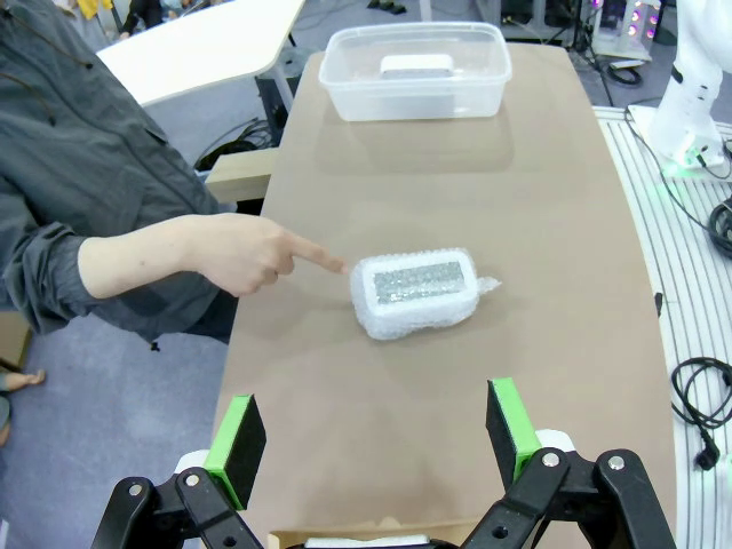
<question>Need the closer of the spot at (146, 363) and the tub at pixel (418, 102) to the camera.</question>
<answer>the tub at pixel (418, 102)</answer>
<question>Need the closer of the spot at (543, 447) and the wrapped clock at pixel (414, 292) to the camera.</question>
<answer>the spot at (543, 447)</answer>
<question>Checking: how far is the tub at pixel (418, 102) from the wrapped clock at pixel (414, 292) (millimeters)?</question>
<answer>368 mm</answer>
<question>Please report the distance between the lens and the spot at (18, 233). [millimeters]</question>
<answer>385 mm</answer>
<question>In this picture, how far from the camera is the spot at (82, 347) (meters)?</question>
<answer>1.759 m</answer>
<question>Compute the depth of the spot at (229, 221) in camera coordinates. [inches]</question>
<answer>16.3 in</answer>
